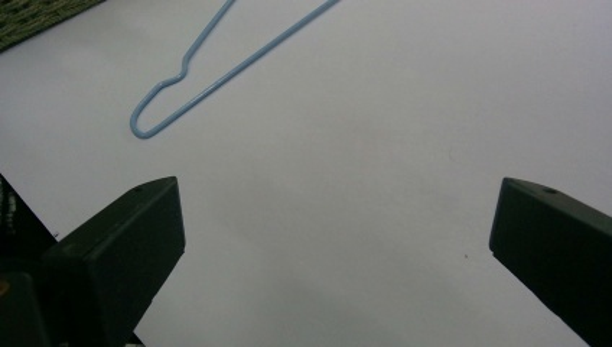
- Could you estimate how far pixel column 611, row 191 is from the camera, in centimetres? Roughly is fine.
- approximately 21 centimetres
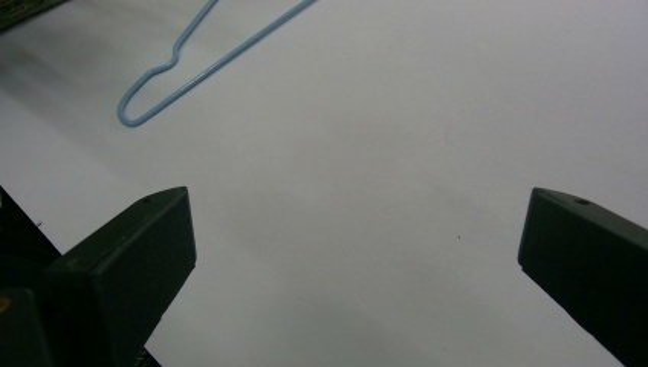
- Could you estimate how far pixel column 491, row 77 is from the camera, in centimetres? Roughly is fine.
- approximately 26 centimetres
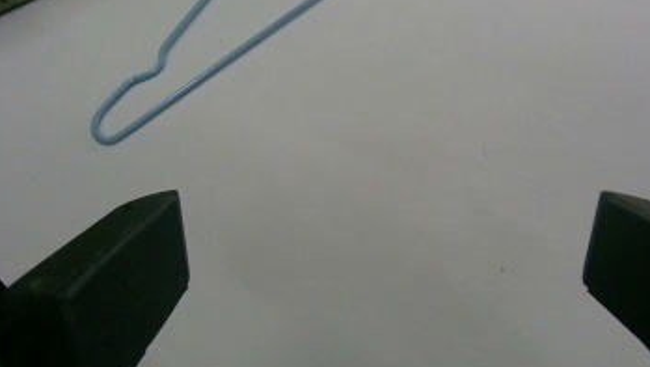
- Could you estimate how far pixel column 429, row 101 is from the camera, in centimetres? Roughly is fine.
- approximately 26 centimetres
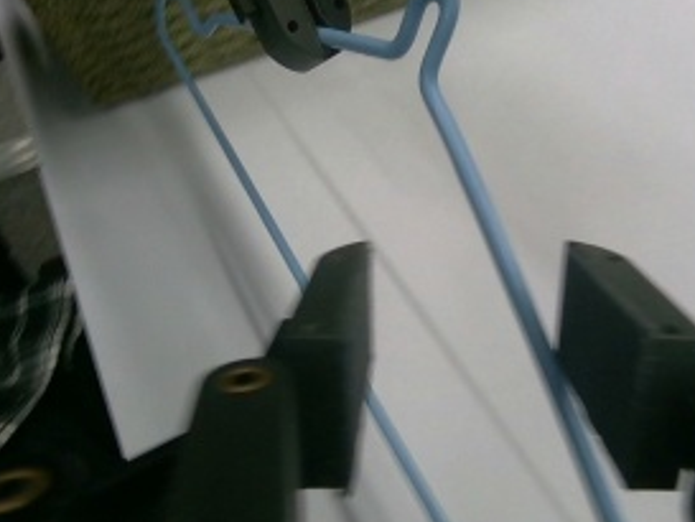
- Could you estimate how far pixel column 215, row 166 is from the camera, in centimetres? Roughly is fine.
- approximately 35 centimetres
